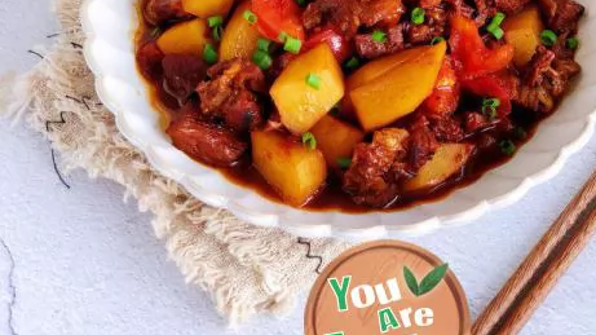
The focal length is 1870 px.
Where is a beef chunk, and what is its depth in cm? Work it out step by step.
Pixel: (378, 167)
Opposite edges: (358, 203), (400, 127)
Apparent size = √((400 - 358)² + (203 - 127)²) = 87 px
Real size ≈ 3.3 cm
Distance = focal length · real size / apparent size = 1870 · 3.3 / 87 = 70.9 cm
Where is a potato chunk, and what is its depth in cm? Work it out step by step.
Pixel: (394, 84)
Opposite edges: (356, 113), (446, 47)
Apparent size = √((446 - 356)² + (113 - 47)²) = 112 px
Real size ≈ 4.3 cm
Distance = focal length · real size / apparent size = 1870 · 4.3 / 112 = 71.8 cm
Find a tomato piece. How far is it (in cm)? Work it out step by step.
Pixel: (476, 48)
Opposite edges: (450, 29), (503, 69)
Apparent size = √((503 - 450)² + (69 - 29)²) = 66 px
Real size ≈ 2.7 cm
Distance = focal length · real size / apparent size = 1870 · 2.7 / 66 = 76.5 cm
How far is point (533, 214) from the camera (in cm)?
75.6
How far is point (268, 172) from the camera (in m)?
0.721
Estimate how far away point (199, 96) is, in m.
0.735
